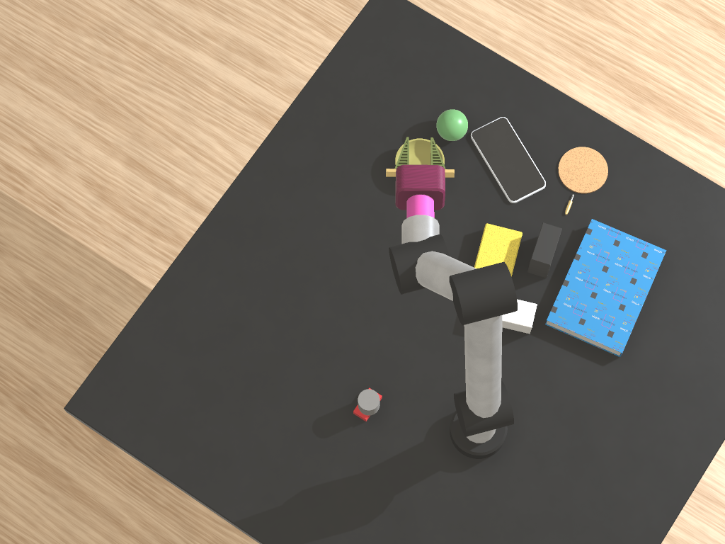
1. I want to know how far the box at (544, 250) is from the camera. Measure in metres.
2.81 metres.
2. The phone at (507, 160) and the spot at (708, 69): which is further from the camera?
The spot at (708, 69).
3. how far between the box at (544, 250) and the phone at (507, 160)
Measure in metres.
0.21 metres.
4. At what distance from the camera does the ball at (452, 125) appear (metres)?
2.91 metres.
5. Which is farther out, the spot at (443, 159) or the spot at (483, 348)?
The spot at (443, 159).
